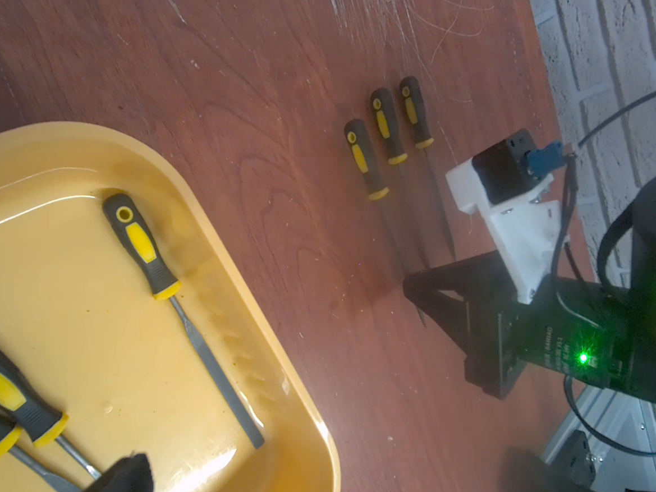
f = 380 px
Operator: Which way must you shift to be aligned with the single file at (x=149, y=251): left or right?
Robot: Left
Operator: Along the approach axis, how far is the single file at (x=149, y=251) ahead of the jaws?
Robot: Approximately 13.1 centimetres
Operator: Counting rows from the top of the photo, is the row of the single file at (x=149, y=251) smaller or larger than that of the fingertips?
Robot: Smaller
